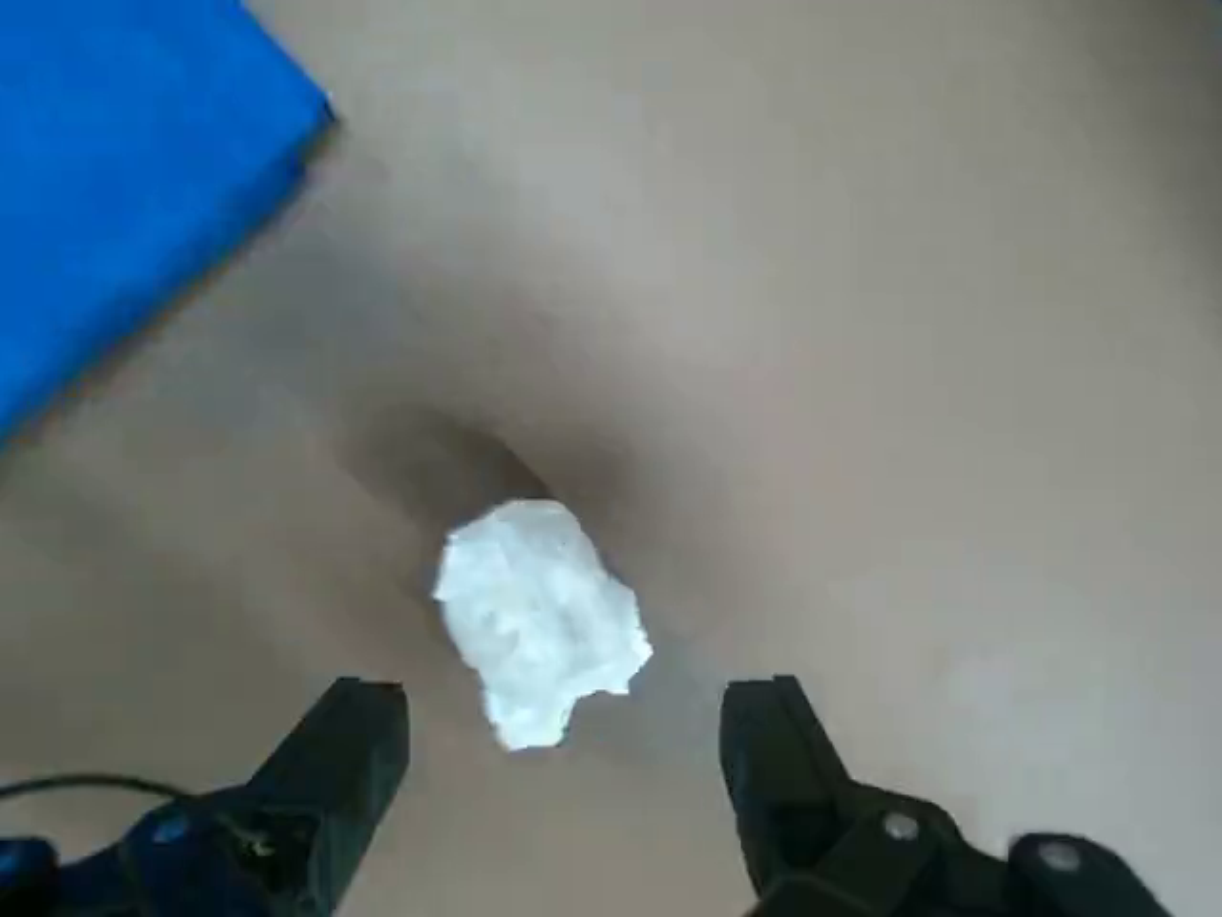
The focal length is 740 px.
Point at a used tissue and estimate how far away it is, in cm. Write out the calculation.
Pixel: (539, 619)
Edge pixels: (493, 509), (580, 698)
Apparent size = √((580 - 493)² + (698 - 509)²) = 208 px
Real size ≈ 7.5 cm
Distance from the camera = focal length × real size / apparent size = 740 × 7.5 / 208 = 26.7 cm
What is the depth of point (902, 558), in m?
0.302
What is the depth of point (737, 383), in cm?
27.4
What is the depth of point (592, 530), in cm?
28.3
